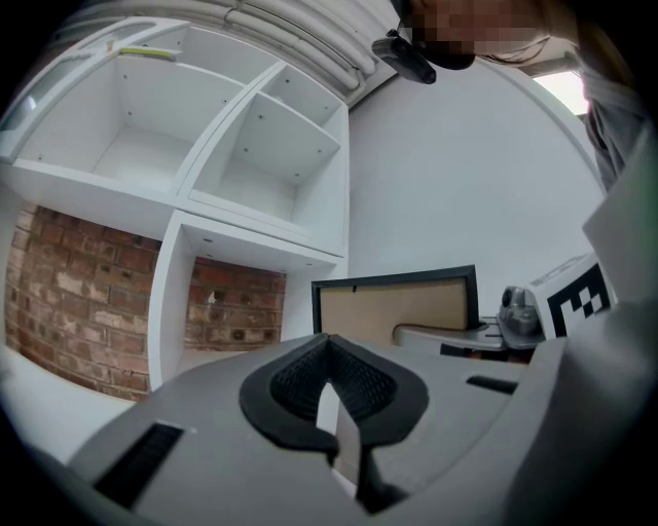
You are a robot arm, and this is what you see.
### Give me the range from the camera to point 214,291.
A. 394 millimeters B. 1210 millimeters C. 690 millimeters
A

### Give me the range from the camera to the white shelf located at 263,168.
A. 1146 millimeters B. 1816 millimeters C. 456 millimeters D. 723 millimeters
C

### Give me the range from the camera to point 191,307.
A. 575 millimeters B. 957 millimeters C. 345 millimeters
C

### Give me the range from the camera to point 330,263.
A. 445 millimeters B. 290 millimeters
B

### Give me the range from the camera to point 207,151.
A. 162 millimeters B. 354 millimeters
A

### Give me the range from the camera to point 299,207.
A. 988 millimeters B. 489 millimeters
B

